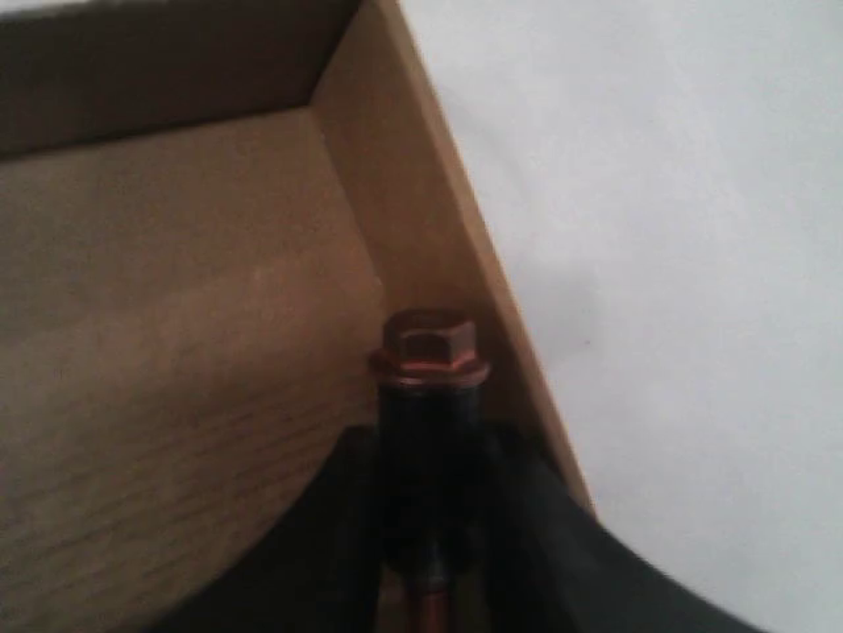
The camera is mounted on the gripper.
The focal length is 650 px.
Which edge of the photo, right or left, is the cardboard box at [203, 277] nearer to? Left.
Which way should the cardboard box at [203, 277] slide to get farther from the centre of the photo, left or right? Left.
